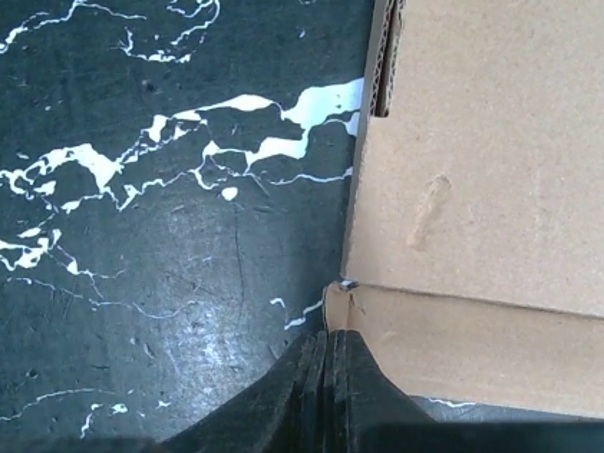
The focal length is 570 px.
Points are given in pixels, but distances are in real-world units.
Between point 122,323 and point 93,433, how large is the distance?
0.035 m

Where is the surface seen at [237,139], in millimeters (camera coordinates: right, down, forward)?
(-19, -25, 172)

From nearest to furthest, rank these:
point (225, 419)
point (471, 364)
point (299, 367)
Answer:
point (225, 419)
point (299, 367)
point (471, 364)

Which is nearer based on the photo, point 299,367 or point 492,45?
point 299,367

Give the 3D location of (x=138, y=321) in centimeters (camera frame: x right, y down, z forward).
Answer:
(-4.9, 2.9, 17.2)

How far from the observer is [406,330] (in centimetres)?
16.2

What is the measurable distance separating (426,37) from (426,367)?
0.311 ft

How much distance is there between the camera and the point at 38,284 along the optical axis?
6.87 inches

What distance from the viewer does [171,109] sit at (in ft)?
0.569

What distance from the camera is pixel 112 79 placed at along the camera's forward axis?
17.5cm

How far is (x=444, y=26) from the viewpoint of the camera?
162mm

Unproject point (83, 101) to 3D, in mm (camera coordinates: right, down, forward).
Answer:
(-63, -36, 175)

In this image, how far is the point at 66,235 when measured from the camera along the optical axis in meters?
0.174

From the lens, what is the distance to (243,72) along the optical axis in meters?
0.172

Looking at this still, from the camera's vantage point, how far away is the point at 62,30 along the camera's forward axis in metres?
0.176

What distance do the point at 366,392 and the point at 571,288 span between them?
0.098m

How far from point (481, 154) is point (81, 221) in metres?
0.119

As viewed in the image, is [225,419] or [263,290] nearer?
[225,419]

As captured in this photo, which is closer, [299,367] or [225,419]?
[225,419]

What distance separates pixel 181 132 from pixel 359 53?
0.057 m

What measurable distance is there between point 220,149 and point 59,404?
0.091m

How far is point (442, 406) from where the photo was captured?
0.528 ft

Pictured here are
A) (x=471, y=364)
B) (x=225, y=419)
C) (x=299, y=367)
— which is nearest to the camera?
(x=225, y=419)
